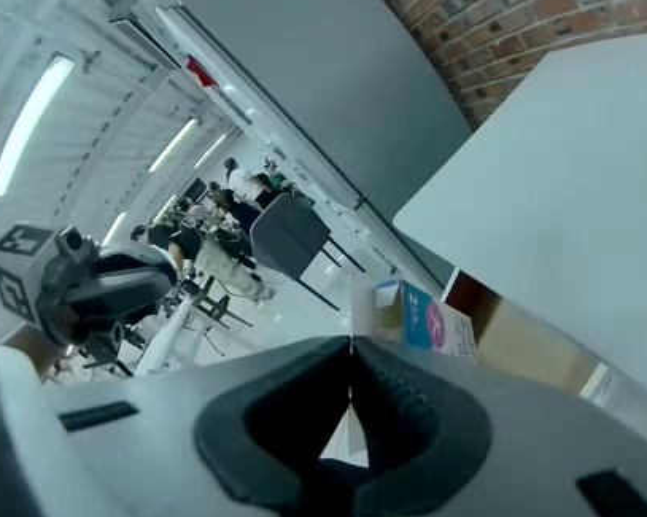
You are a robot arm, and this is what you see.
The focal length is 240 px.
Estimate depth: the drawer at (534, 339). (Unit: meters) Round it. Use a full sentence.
The camera is separated from the drawer at (534, 339) by 0.32 meters.
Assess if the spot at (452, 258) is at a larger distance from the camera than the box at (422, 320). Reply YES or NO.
YES.
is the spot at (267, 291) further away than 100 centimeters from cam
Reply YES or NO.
YES.
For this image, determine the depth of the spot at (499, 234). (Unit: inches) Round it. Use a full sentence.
Relative to the camera, the spot at (499, 234) sits at a depth of 8 inches.
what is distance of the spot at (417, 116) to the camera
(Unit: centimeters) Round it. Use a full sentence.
The distance from the camera to the spot at (417, 116) is 66 centimeters.
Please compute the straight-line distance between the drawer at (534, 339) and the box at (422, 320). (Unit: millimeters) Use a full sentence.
The drawer at (534, 339) and the box at (422, 320) sit about 366 millimeters from each other.
